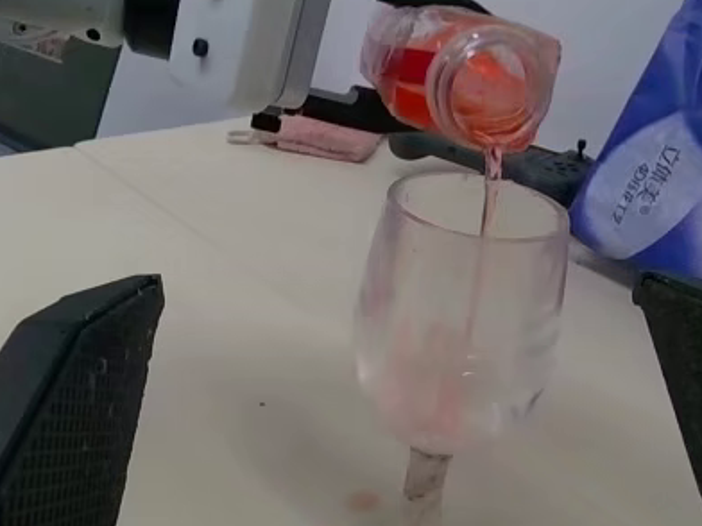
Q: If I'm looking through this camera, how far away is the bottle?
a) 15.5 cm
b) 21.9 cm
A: b
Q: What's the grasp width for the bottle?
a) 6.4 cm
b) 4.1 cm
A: b
